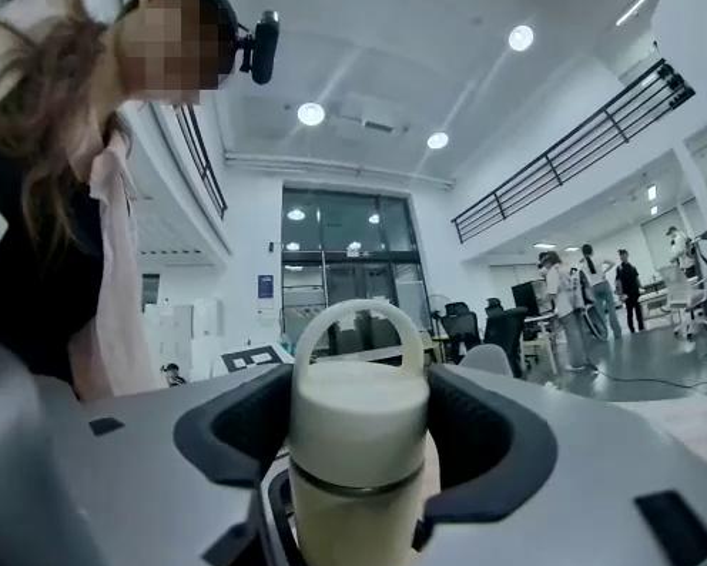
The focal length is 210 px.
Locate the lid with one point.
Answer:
[357, 425]

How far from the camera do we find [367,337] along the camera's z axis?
4860 mm

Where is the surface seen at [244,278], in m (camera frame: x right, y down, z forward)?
(-2.191, -0.057, 4.093)

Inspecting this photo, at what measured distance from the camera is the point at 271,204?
4.563m

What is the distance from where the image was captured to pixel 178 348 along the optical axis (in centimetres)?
319.0

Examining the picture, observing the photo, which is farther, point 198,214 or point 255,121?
point 255,121

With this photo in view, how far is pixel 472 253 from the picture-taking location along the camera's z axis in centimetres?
528.7

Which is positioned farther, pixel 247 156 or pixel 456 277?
pixel 456 277

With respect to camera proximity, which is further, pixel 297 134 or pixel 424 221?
pixel 424 221

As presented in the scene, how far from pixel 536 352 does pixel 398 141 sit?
18.184 feet

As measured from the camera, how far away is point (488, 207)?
4.706 m

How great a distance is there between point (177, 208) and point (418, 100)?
4994 millimetres

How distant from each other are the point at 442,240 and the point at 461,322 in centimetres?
379.0

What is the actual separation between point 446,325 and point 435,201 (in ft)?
15.246

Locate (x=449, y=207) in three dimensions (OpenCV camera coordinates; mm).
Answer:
(3012, -2326, 6090)

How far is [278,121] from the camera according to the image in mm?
3941

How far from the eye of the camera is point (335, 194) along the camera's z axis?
17.987 ft

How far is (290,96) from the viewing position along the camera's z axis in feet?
11.173
